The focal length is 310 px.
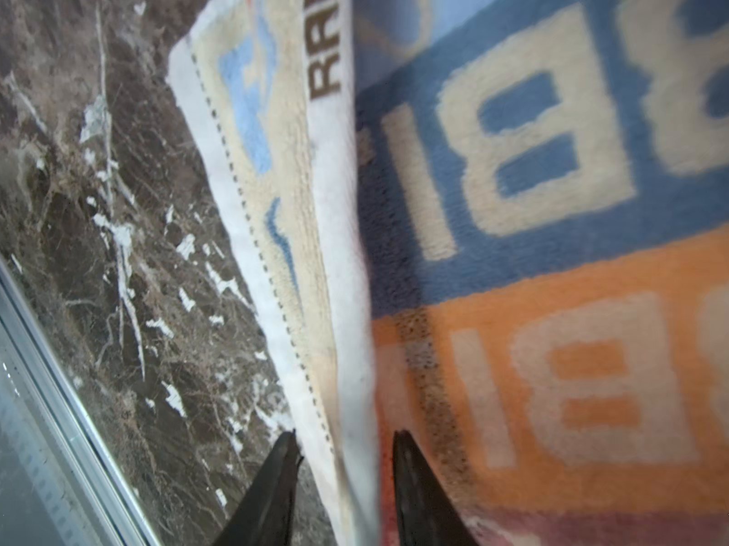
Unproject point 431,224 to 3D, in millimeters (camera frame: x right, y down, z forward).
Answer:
(19, -13, 89)

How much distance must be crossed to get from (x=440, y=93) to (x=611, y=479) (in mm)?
105

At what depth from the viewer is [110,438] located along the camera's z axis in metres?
0.188

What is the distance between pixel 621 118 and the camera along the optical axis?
0.071m

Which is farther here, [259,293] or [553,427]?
[259,293]

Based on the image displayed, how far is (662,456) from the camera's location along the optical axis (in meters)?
0.080

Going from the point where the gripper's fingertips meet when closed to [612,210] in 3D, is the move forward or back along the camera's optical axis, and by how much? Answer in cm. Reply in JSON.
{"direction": "back", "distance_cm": 1.9}

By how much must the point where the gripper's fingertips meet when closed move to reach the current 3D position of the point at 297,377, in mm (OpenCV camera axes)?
(-19, -11, 28)

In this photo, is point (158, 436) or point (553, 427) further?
point (158, 436)

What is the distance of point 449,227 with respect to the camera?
0.087 metres

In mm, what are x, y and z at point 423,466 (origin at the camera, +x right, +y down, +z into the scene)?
(14, 45, 78)

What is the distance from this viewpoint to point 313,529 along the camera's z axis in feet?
0.449

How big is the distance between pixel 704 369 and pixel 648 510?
38mm

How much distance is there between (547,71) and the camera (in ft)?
0.242

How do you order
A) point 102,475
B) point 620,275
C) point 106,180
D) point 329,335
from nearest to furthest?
point 620,275, point 329,335, point 106,180, point 102,475

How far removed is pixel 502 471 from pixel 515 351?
0.119ft

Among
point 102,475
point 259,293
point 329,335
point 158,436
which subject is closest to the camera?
point 329,335

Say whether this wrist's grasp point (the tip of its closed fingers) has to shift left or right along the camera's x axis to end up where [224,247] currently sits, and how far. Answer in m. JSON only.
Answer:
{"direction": "left", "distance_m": 0.052}

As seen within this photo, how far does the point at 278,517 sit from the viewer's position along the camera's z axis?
0.242ft

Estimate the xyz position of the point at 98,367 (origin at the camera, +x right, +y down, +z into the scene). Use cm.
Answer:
(-16.7, 5.6, 18.0)

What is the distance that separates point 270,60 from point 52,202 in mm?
173

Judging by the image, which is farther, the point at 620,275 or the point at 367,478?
the point at 367,478

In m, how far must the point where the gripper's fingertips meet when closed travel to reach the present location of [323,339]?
0.031

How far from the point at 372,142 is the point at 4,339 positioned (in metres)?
0.318

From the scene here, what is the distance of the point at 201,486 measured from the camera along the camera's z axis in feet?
0.532

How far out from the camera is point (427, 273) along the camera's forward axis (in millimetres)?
92

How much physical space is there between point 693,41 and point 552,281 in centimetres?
5.1
